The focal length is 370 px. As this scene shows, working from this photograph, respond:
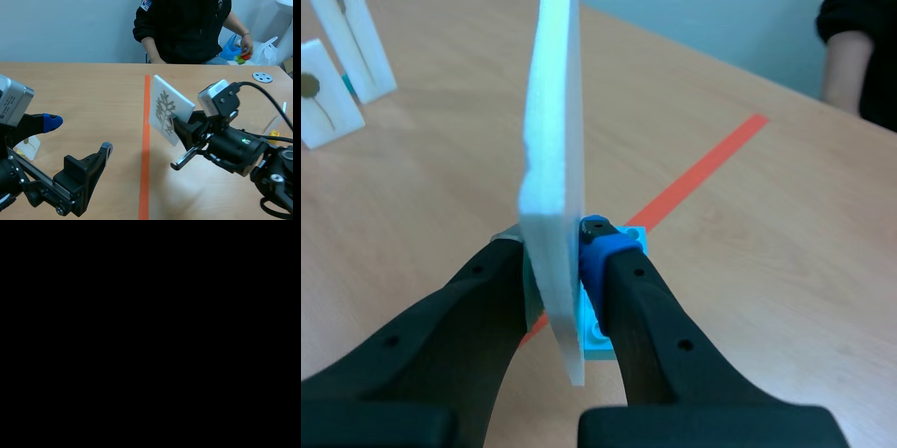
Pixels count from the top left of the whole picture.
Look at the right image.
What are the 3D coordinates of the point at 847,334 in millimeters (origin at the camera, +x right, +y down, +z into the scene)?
(176, 82, 261)

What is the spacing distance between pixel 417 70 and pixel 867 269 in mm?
544

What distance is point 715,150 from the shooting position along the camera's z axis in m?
0.394

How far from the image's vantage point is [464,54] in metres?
0.503

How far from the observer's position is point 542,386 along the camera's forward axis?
0.738 ft

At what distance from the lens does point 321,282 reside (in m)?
0.261

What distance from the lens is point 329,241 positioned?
284mm

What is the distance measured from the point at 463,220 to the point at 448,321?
25.4 cm

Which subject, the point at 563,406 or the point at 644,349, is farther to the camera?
the point at 563,406

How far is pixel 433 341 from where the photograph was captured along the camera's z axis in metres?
0.065

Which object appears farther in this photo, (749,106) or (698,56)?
(698,56)

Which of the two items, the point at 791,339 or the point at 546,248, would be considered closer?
the point at 546,248

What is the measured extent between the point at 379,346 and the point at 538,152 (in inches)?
1.73

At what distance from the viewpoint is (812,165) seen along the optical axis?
388mm

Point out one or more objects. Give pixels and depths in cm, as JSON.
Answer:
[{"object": "card", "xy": [557, 178], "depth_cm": 6.9}]

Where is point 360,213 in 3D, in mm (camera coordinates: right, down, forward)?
(-208, -8, 305)

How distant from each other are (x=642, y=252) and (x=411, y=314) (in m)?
0.057

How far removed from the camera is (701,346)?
0.211 ft
